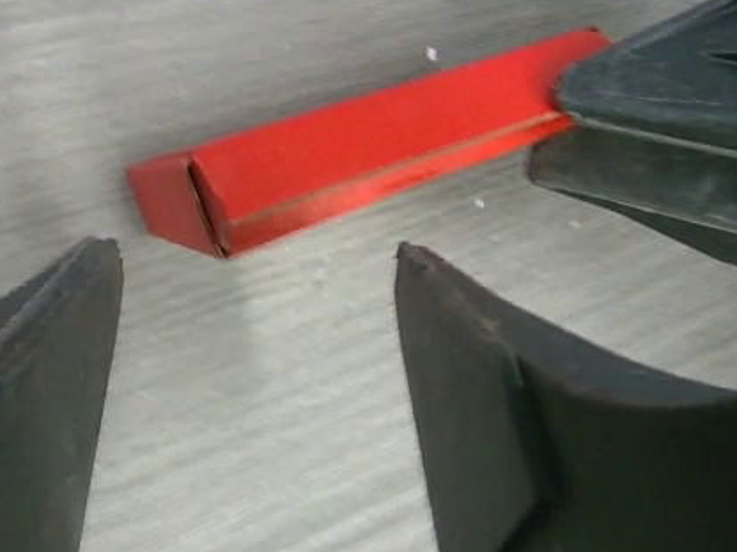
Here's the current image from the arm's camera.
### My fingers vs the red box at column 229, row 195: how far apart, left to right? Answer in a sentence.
The lateral shift required before the jaws line up with the red box at column 229, row 195 is 0.6 centimetres to the left.

